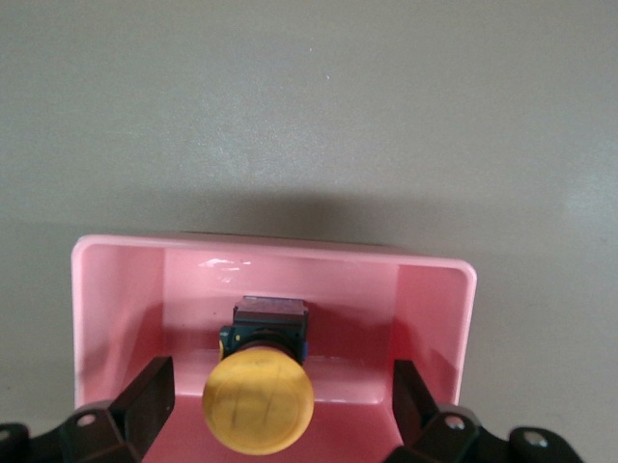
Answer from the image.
claw alignment to the pink bin near column 271, row 247 ... 4 mm to the left and 57 mm up
the yellow button near column 259, row 400 sideways correction ... 7 mm to the left
